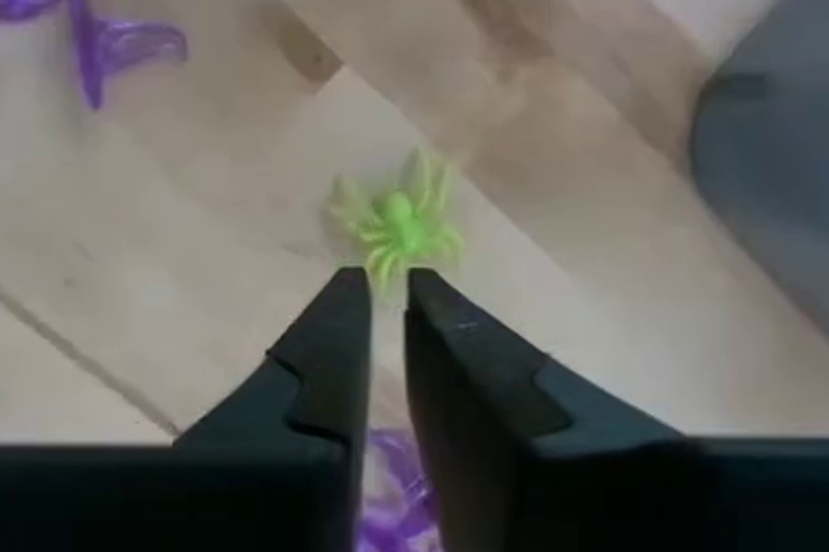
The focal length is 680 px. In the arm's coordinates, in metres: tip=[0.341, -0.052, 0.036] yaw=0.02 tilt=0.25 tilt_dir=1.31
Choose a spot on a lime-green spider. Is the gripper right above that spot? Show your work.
Lime-green spider: at (395, 218)
Spot straight below the gripper: (369, 252)
Offset right in the image ≈ 0.006 m
Offset up in the image ≈ 0.008 m
Image right, in the arm's axes = (cos(yaw), sin(yaw)) = (cos(0.02), sin(0.02)) = (1.000, 0.020)
Image up, in the arm's axes = (-sin(yaw), cos(yaw)) = (-0.020, 1.000)
Move = offset right × image right + offset up × image up = 0.006 × (1.000, 0.020) + 0.008 × (-0.020, 1.000) = (0.006, 0.008) m
Goal = tip + move = (0.341, -0.052) + (0.006, 0.008) = (0.347, -0.044) m
Distance to move = √(0.006² + 0.008²) = 0.010 m
Lined up (within 0.02 m)? 0.010 < 0.02, so yes
